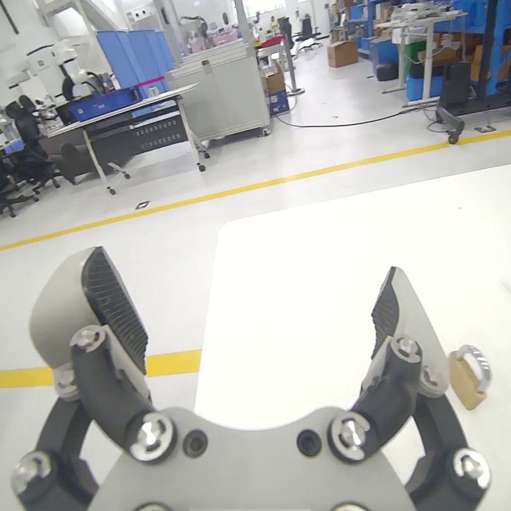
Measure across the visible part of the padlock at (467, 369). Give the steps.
Actual size ≈ 4.4 cm
Edge pixels: (457, 350), (483, 399)
Size in the image = √((483 - 457)² + (399 - 350)²) = 55 px
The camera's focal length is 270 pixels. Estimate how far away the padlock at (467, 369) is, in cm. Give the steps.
Distance from the camera = focal length · actual size / size in the image = 270 · 4.4 / 55 = 21.6 cm
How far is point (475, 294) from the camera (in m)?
0.312
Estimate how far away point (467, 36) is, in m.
2.261
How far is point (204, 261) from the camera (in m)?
1.617
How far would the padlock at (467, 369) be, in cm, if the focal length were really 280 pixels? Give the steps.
Distance from the camera = focal length · actual size / size in the image = 280 · 4.4 / 55 = 22.4 cm
